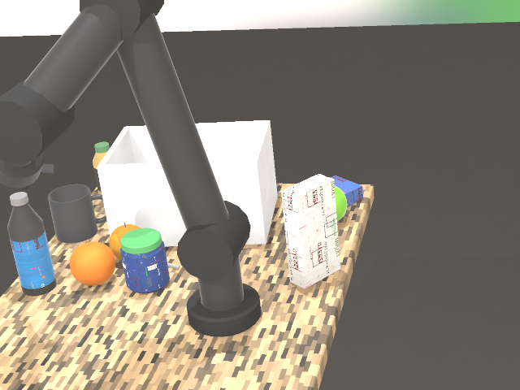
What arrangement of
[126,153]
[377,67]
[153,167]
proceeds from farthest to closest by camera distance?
[377,67] → [126,153] → [153,167]

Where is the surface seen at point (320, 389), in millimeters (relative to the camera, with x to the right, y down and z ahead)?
(183, 589, 2873)

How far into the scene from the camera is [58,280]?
1736 millimetres

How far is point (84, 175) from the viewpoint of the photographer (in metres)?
4.506

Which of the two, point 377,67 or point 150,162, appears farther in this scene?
point 377,67

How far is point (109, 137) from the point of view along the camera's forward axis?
4919 millimetres

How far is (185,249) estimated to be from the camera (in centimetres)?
146.9

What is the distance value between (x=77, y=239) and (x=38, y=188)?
8.693ft

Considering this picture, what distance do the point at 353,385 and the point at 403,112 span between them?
224.1 centimetres

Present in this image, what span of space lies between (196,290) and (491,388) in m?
1.446

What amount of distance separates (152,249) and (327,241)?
302 millimetres

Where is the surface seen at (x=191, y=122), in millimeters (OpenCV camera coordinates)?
(-103, -109, 1422)

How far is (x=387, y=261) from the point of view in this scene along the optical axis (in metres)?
3.517

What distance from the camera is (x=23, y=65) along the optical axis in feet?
20.465

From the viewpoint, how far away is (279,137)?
4692 millimetres

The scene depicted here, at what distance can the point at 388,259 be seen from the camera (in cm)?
352.7

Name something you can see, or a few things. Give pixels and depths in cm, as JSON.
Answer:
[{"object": "jar", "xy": [144, 261], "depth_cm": 163.0}, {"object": "box", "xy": [311, 230], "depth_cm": 159.6}]

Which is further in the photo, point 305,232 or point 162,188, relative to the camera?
point 162,188
